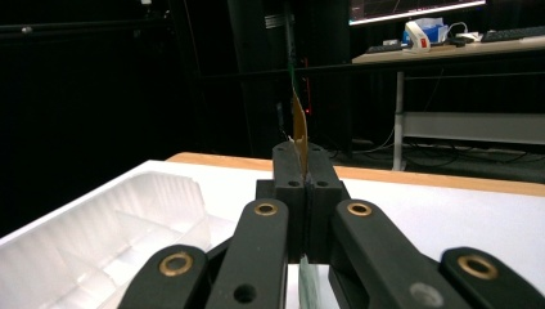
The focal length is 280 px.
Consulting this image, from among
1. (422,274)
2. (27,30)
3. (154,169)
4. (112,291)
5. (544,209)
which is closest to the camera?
(422,274)

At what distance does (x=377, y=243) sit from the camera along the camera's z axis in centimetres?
6.0

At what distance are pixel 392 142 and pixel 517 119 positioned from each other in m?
0.719

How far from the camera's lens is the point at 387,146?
202.3cm

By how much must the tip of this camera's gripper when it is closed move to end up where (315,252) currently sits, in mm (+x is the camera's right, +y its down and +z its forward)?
(4, 21, -28)

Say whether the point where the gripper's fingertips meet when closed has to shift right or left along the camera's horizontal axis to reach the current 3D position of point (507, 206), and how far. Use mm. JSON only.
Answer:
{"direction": "right", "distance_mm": 297}

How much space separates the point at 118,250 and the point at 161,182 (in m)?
0.108

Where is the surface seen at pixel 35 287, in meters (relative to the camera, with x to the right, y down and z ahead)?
(-0.264, 0.148, 0.310)

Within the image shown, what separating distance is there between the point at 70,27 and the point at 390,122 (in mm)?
1825

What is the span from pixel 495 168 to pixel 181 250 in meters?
2.110

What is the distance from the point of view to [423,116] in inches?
60.51

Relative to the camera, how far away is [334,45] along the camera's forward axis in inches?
64.96

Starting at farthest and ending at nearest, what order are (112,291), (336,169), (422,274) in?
(336,169)
(112,291)
(422,274)

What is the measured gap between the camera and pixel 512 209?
0.353 meters

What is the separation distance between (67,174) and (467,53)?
1.571m

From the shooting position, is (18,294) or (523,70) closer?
(18,294)

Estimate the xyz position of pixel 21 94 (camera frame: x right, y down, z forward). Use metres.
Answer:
(-0.879, -0.213, 0.973)

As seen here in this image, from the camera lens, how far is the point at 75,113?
1.119 meters

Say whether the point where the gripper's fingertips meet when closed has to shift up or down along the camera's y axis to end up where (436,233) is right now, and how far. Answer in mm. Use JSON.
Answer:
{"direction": "down", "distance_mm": 87}

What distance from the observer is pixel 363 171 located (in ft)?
1.742

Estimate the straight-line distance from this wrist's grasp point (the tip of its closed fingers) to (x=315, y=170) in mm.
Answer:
23

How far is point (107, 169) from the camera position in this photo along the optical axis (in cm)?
124.3

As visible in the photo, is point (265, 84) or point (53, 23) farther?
point (265, 84)

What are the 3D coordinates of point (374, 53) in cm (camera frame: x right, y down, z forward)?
(49.7, -49.0, 133.6)

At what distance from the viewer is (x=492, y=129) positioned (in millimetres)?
1449

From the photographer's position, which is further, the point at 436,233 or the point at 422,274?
the point at 436,233

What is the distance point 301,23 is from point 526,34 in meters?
1.277
